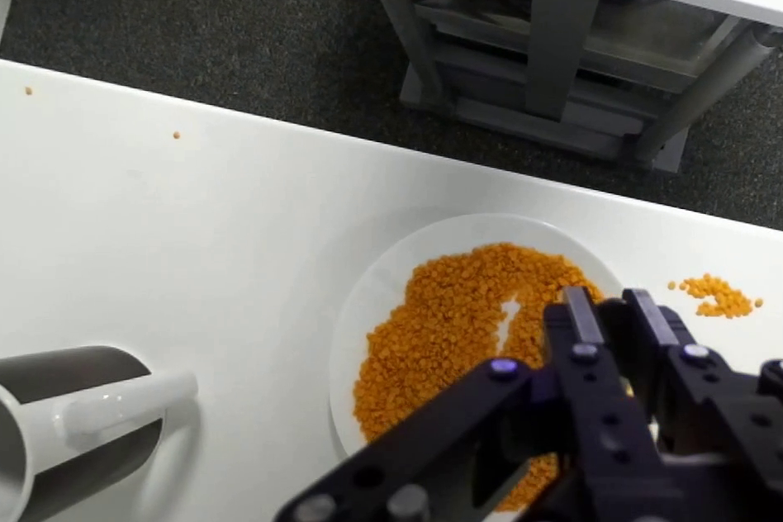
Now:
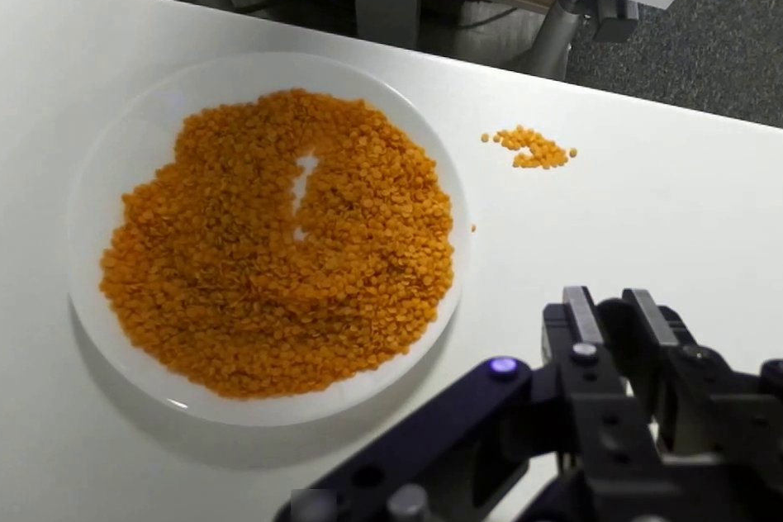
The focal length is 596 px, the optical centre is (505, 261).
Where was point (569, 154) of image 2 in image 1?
[754, 304]
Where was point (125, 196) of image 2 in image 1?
[369, 335]
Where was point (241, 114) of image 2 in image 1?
[458, 265]
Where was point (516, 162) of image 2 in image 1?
[700, 310]
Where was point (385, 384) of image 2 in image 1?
out of view
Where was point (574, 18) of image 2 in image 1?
[767, 49]
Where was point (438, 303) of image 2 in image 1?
hidden
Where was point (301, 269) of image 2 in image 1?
hidden
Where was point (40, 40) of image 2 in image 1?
[304, 187]
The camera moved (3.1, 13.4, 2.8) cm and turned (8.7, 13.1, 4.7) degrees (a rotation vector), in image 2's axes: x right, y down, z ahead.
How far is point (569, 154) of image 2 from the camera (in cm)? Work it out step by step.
In image 1: (754, 304)
Lens distortion: small
With the camera's turn undone = (754, 304) rotated by (-8.7, -13.1, -4.7) degrees = (615, 377)
Disparity in y = 377 − 154 = 223 px
Pixels from centre = 377 − 261 = 116 px
Depth = (focal length × move down − pixels from centre × move ahead) / disparity = (596 × 13.4 − 116 × 2.8) / 223 = (7986.4 − 324.8) / 223 = 7661.6 / 223 = 34.4 cm
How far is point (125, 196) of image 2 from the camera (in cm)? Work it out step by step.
In image 1: (369, 335)
Lens distortion: small
With the camera's turn undone = (369, 335) rotated by (-8.7, -13.1, -4.7) degrees = (219, 459)
Disparity in y = 459 − 196 = 263 px
Pixels from centre = 459 − 261 = 198 px
Depth = (focal length × move down − pixels from centre × move ahead) / disparity = (596 × 13.4 − 198 × 2.8) / 263 = (7986.4 − 554.4) / 263 = 7432 / 263 = 28.3 cm
